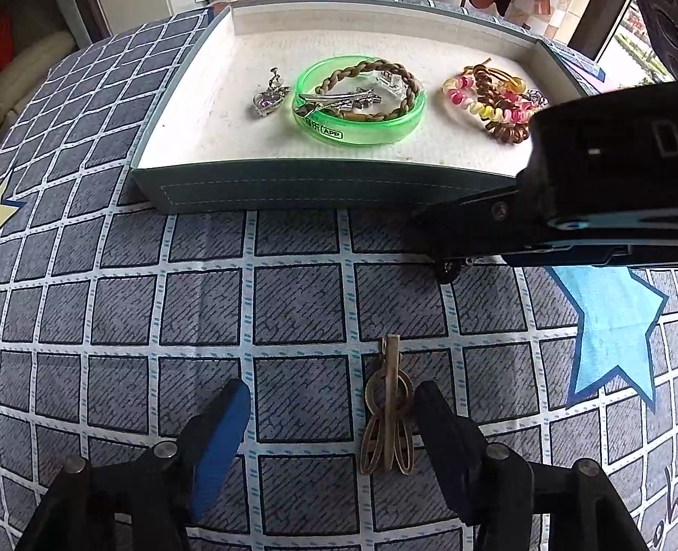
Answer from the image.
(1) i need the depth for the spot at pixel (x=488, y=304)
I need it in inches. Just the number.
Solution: 5.5
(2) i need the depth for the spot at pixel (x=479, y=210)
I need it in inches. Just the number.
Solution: 3.5
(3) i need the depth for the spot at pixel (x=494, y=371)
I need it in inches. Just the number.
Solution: 5.0
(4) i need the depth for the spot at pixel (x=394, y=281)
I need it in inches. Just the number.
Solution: 5.5
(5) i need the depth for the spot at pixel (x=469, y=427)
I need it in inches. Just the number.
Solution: 3.2
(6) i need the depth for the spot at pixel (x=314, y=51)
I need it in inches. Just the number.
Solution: 8.4
